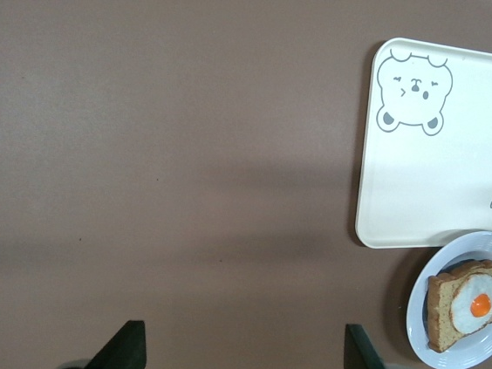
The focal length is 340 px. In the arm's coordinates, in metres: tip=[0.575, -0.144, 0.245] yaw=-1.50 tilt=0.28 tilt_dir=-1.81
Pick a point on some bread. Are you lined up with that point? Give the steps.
Bread: at (445, 285)
Going straight down, the gripper lands at: (202, 231)
Gap right in the picture ≈ 0.318 m
Gap up in the picture ≈ -0.091 m
Picture right, in the arm's axes = (cos(yaw), sin(yaw)) = (cos(-1.50), sin(-1.50)) = (0.071, -0.997)
Picture up, in the arm's axes = (-sin(yaw), cos(yaw)) = (0.997, 0.071)
Move = gap right * picture right + gap up * picture up = 0.318 * (0.071, -0.997) + (-0.091) * (0.997, 0.071) = (-0.068, -0.324) m
Target = tip + move = (0.575, -0.144) + (-0.068, -0.324) = (0.507, -0.468) m
Distance to move = sqrt((-0.068)^2 + (-0.324)^2) = 0.331 m
Lined up (within 0.02 m)? 0.331 >= 0.02, so no
